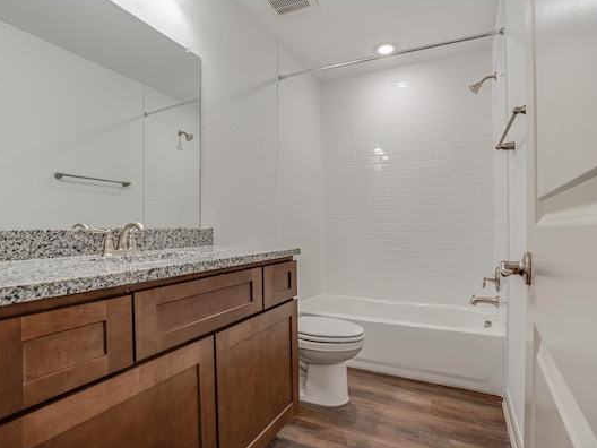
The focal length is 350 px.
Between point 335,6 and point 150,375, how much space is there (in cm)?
231

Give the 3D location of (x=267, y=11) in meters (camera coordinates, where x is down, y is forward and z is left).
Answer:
(-1.37, 2.30, 0.20)

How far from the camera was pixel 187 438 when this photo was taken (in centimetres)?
100

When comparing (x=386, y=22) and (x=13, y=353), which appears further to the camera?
(x=386, y=22)

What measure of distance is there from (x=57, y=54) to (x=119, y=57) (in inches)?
11.4

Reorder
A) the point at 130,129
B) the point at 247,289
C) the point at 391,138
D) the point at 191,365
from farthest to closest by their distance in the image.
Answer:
the point at 391,138 > the point at 130,129 > the point at 247,289 > the point at 191,365

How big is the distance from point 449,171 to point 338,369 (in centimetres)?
188

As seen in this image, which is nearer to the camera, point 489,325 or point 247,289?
point 247,289

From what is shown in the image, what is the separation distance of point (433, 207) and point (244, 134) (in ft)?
5.64

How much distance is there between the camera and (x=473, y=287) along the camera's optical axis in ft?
9.52

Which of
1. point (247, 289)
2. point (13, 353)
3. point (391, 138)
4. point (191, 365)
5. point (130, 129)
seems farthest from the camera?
point (391, 138)

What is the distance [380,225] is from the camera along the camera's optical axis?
323 centimetres

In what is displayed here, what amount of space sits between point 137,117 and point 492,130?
2.56 m

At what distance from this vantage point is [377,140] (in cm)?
323

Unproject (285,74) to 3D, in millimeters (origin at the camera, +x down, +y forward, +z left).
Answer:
(-1198, 2842, 108)

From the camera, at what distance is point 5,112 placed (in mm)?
1100

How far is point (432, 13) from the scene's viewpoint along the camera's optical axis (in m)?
2.37

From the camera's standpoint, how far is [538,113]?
0.59 meters

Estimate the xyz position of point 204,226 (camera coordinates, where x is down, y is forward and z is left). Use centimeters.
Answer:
(2, 193, 52)

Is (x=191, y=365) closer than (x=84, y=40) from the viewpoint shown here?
Yes

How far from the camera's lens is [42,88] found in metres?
1.21

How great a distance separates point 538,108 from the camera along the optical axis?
588 mm

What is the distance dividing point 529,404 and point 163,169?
5.36ft
